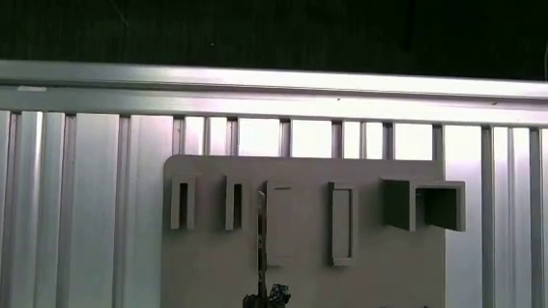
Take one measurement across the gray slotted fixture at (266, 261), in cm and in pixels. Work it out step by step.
Physical span: about 20.6 cm
Endpoints: (162, 259), (444, 266)
Span in pixels = sqrt((444 - 162)^2 + (266 - 259)^2) = 282 px
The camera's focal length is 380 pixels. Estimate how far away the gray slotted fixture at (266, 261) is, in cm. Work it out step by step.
Distance from the camera = focal length * physical span / span in pixels = 380 * 20.6 / 282 = 27.8 cm
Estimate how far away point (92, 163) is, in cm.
27.6
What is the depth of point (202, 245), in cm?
27.3
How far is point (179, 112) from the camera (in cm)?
28.2
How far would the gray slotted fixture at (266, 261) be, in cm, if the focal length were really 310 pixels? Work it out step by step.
Distance from the camera = focal length * physical span / span in pixels = 310 * 20.6 / 282 = 22.6 cm
